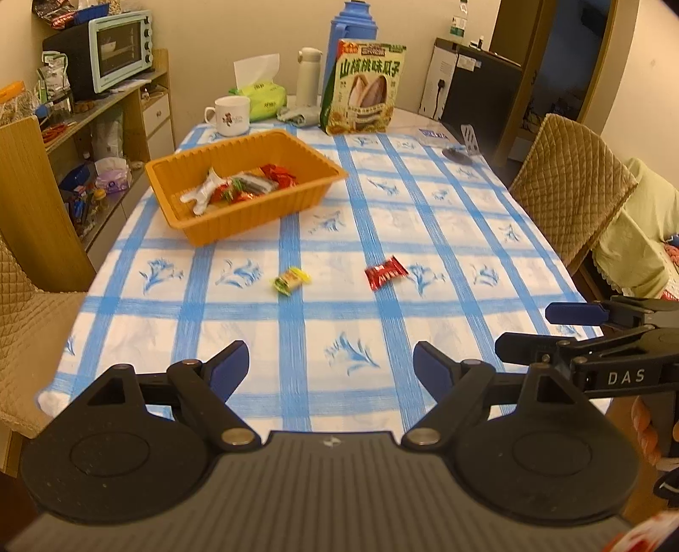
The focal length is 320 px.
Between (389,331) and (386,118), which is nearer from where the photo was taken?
(389,331)

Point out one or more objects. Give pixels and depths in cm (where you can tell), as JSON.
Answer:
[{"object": "oven", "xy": [121, 49], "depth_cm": 82.2}, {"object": "yellow-green candy", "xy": [291, 280], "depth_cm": 38.2}, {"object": "orange basket", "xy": [314, 168], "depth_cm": 51.7}, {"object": "red snack packet", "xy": [385, 273], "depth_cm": 40.4}, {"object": "big green seed bag", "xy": [364, 86], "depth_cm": 66.3}, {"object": "small stand", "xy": [462, 146]}]

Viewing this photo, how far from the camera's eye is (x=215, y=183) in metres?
0.496

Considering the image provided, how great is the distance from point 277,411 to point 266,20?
4.729 ft

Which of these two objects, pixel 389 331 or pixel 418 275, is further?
pixel 418 275

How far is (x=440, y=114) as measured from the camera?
3.619ft

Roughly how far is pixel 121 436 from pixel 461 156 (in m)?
0.887

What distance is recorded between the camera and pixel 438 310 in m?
0.390

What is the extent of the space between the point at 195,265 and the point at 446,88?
114.0cm

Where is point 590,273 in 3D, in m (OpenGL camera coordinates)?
(1.778, -0.032, -1.626)

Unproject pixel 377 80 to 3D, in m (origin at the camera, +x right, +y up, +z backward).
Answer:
(0.112, 0.455, -0.664)

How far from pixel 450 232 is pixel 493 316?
0.583 ft

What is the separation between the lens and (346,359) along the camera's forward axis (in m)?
0.327

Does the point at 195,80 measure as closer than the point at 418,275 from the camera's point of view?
No

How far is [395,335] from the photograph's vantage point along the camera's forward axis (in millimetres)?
357

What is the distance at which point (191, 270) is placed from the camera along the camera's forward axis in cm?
38.4

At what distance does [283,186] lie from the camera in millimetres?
499

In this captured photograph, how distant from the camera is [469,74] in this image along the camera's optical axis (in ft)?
3.133
